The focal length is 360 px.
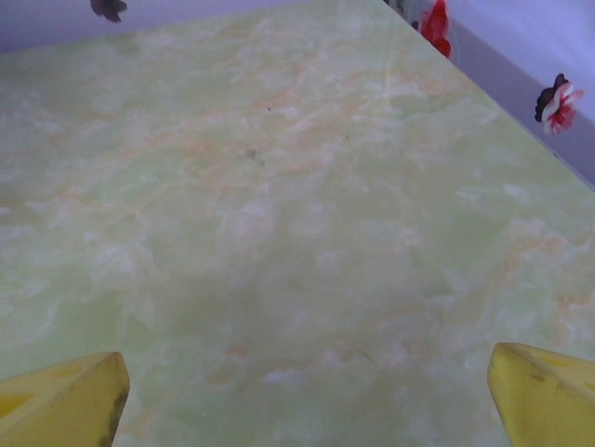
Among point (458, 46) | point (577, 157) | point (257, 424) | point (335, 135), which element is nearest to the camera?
point (257, 424)

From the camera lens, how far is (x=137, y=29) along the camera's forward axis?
15.07 inches

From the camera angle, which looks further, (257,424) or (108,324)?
(108,324)

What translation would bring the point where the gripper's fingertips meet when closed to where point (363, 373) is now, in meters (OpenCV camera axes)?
(0.026, 0.029, 0.065)

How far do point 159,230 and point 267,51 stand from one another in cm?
20.6

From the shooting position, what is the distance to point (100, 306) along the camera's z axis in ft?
0.591

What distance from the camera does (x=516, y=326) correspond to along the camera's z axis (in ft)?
0.552

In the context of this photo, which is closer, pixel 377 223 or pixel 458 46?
pixel 377 223

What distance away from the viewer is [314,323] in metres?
0.172

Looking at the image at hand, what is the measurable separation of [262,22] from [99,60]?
0.159 meters

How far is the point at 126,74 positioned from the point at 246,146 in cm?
15.0

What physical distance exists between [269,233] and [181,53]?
0.224 m

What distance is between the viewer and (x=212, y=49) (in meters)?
0.333

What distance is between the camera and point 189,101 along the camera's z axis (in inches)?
11.19

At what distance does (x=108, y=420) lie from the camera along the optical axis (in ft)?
0.284

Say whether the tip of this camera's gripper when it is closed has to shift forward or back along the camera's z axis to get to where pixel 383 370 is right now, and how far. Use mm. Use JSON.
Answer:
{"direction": "forward", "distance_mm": 65}

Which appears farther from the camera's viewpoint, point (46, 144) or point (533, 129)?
point (533, 129)

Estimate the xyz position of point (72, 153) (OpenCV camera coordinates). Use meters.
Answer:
(-0.160, -0.050, 0.251)

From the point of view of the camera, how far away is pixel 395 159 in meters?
0.238

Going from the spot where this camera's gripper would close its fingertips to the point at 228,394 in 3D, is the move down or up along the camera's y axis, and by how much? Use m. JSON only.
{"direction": "down", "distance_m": 0.036}

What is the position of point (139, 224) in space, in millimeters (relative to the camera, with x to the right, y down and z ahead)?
(-94, 0, 211)

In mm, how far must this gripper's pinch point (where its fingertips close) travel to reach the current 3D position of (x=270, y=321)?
83

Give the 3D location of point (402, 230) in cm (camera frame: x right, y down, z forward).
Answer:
(5.7, 0.4, 20.4)

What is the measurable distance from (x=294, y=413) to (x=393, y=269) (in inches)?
3.33

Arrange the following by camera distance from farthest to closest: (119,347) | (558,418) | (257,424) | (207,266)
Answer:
(207,266) → (119,347) → (257,424) → (558,418)

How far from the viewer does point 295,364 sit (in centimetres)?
16.1
